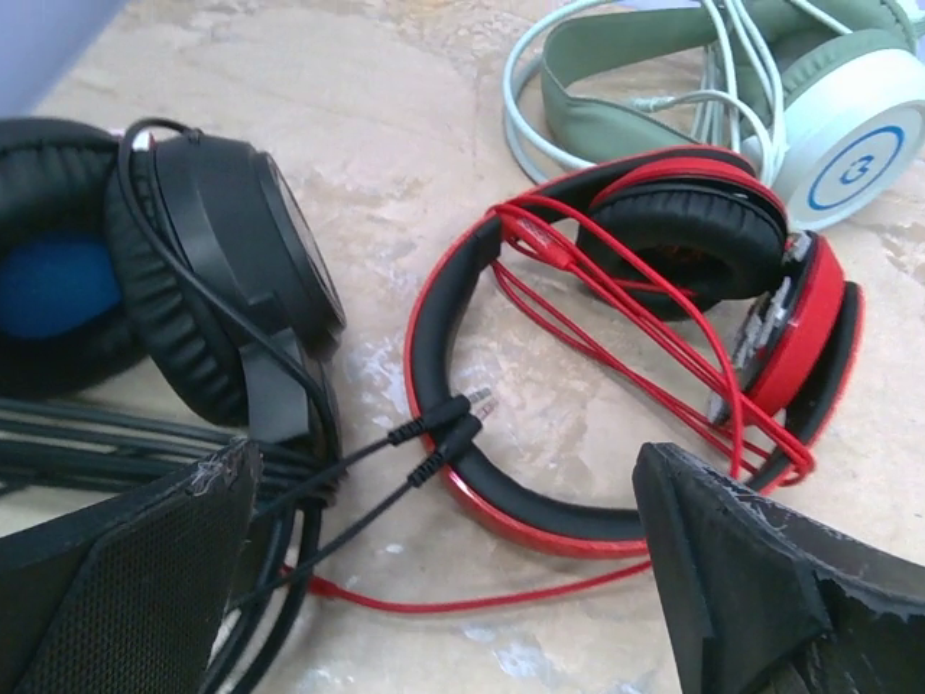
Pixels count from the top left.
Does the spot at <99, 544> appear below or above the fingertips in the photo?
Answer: Below.
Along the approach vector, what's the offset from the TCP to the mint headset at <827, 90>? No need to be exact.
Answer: Approx. 19 centimeters.
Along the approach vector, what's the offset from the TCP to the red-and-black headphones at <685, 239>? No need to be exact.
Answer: Approx. 12 centimeters.
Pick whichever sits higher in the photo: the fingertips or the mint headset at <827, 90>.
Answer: The mint headset at <827, 90>.
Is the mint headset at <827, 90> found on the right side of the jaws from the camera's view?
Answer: Yes.
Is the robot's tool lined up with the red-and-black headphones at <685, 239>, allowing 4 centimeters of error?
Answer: No.
